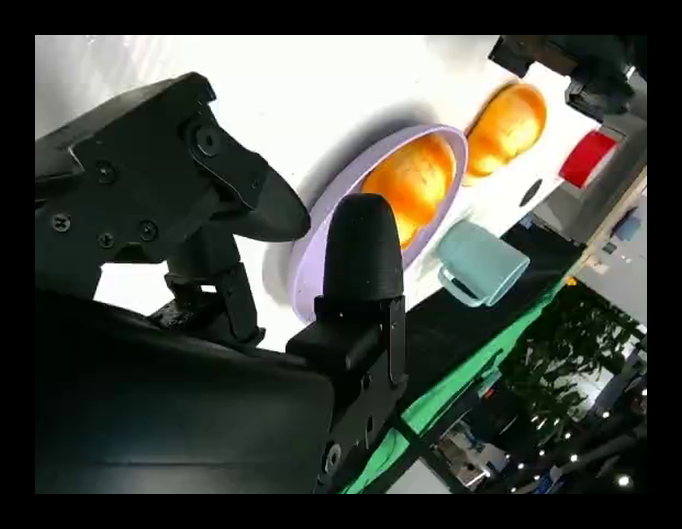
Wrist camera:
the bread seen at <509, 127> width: 5.7 cm
